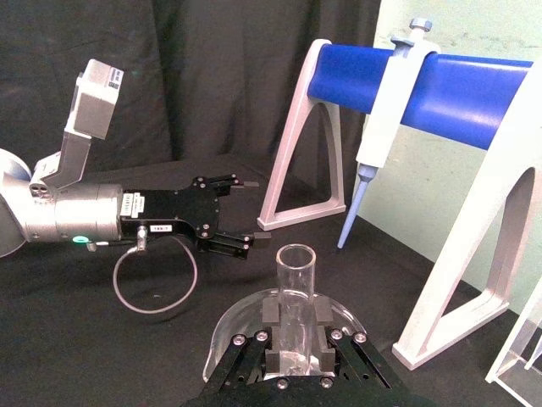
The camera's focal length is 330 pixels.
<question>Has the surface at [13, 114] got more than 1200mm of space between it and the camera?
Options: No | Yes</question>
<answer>No</answer>
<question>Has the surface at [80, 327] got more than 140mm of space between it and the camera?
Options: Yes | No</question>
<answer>Yes</answer>
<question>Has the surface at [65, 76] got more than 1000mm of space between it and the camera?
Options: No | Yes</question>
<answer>No</answer>
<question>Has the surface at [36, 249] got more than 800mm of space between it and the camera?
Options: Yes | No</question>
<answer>No</answer>
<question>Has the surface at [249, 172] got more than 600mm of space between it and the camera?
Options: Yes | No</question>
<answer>Yes</answer>
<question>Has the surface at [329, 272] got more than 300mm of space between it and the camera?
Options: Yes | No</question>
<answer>Yes</answer>
